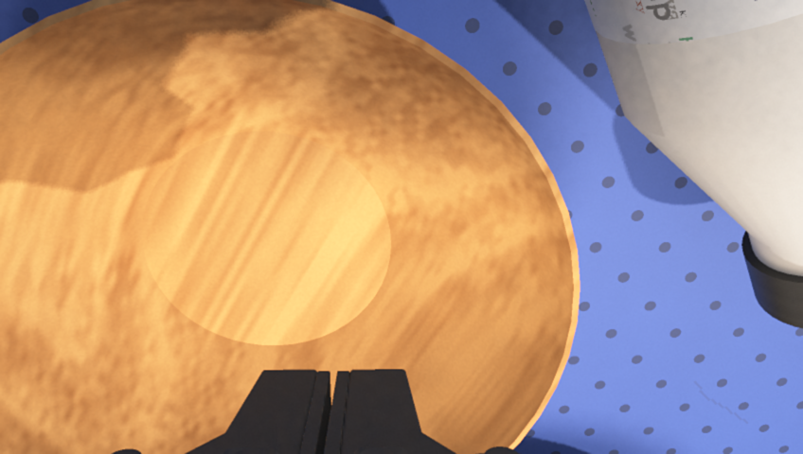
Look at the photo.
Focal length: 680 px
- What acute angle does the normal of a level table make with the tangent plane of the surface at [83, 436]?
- 44 deg
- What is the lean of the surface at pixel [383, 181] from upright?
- 55 deg
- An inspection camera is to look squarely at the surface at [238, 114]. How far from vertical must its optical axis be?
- 35 deg
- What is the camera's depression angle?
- 62 deg
